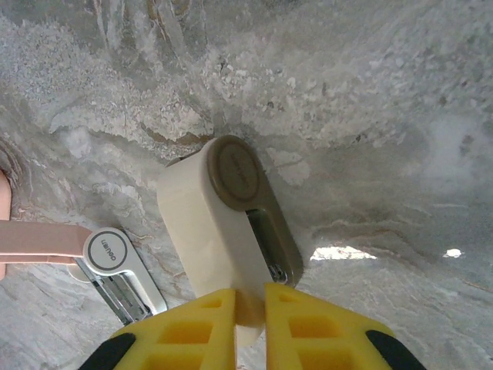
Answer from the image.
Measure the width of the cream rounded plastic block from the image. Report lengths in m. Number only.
0.040

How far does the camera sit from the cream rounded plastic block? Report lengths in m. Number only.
0.089

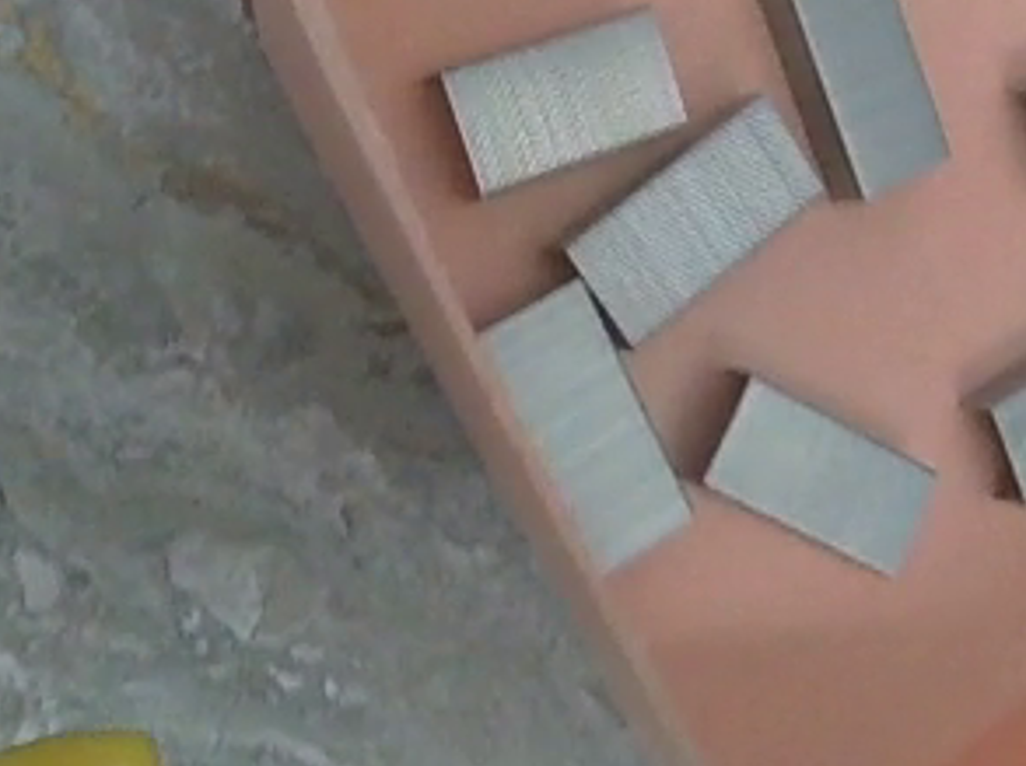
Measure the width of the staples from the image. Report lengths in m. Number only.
0.012

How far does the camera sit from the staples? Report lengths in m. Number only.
0.137

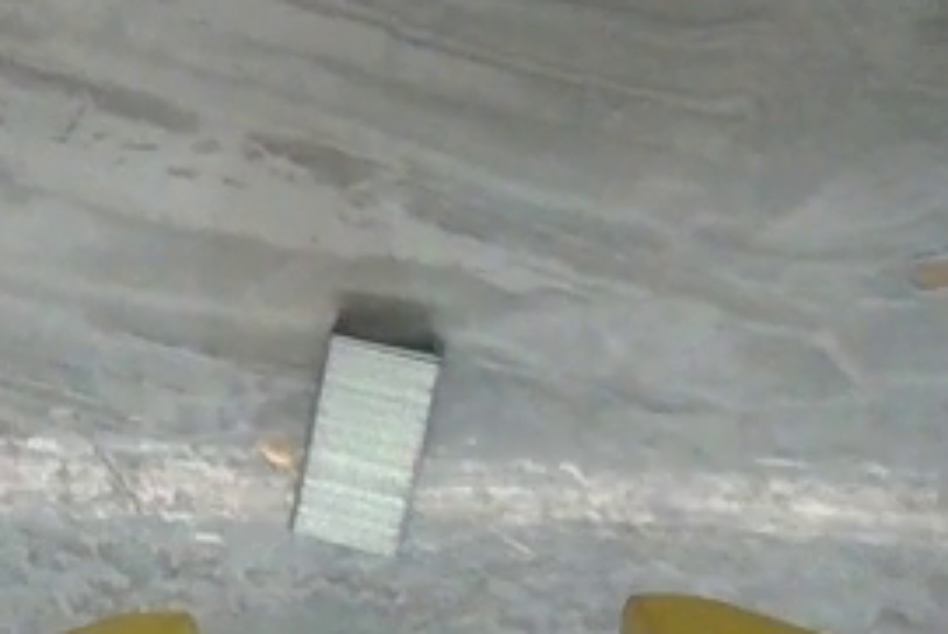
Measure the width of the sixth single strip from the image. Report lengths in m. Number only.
0.012

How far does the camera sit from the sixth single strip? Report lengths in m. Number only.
0.154

